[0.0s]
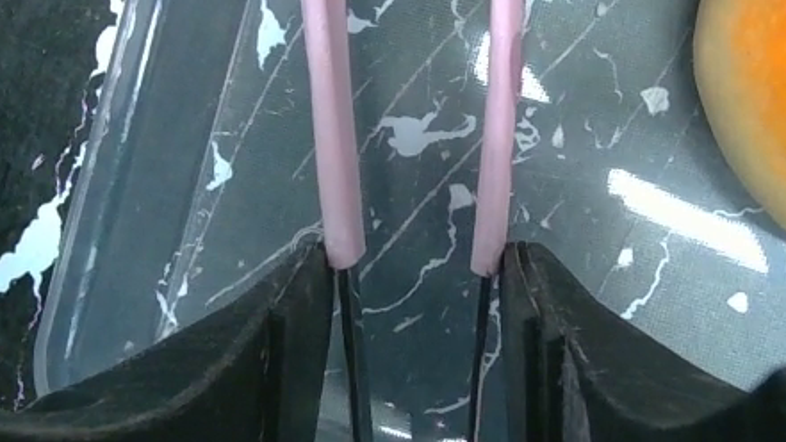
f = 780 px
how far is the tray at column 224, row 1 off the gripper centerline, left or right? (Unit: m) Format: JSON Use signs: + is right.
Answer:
{"right_m": -0.047}
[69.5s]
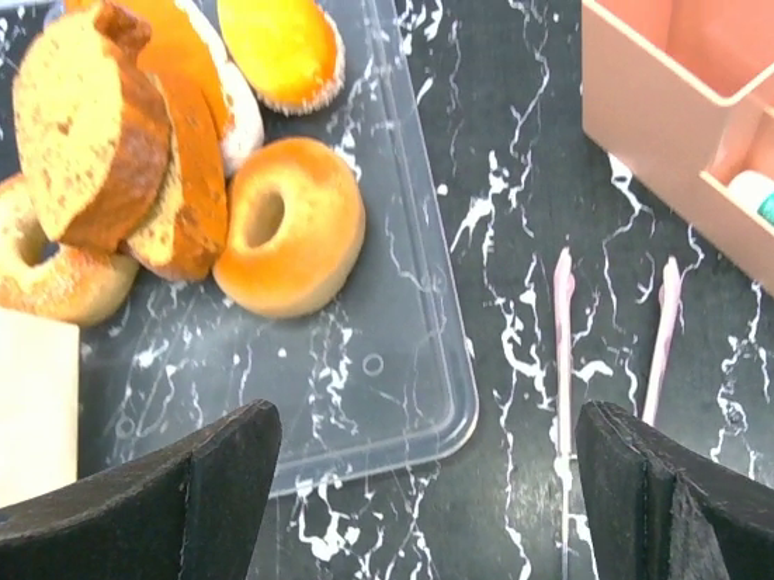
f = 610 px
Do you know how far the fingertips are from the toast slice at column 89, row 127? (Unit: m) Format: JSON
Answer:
{"answer_m": 0.246}
